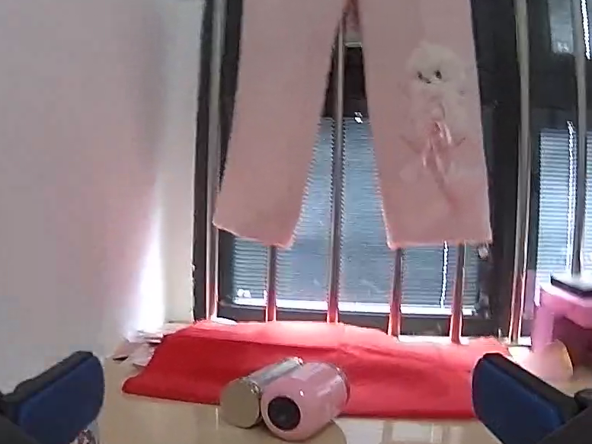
Looking at the pink cup, how wide is it?
80 millimeters
which is nearer, the pink cup or the red cloth
the pink cup
how far apart the pink cup @ (302, 400) and the red cloth @ (408, 380)
284 millimeters
